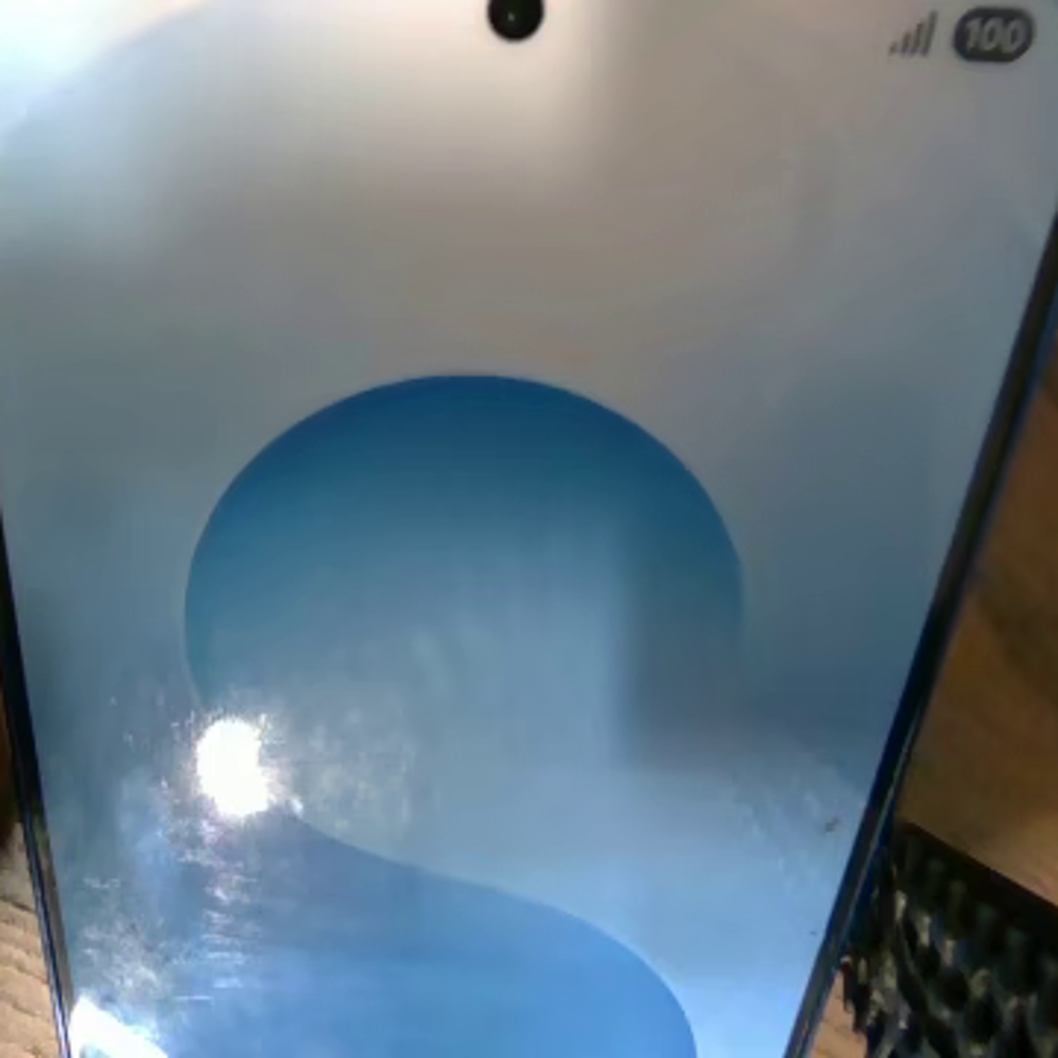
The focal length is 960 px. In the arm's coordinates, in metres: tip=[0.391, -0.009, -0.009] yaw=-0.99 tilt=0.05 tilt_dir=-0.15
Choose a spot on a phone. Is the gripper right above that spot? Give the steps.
Phone: pixel (504, 310)
Where the gripper would land: (400, 867)
Error right in the picture ≈ 0.007 m
Error up in the picture ≈ 0.055 m
Picture right, in the arm's axes = (cos(yaw), sin(yaw)) = (cos(-0.99), sin(-0.99)) = (0.549, -0.836)
Picture up, in the arm's axes = (-sin(yaw), cos(yaw)) = (0.836, 0.549)
Move = error right · picture right + error up · picture up = 0.007 · (0.549, -0.836) + 0.055 · (0.836, 0.549) = (0.050, 0.024) m
New position = tip + move = (0.391, -0.009) + (0.050, 0.024) = (0.441, 0.015) m
Distance to move = √(0.050² + 0.024²) = 0.055 m
Lined up (within 0.02 m)? 0.055 ≥ 0.02, so no
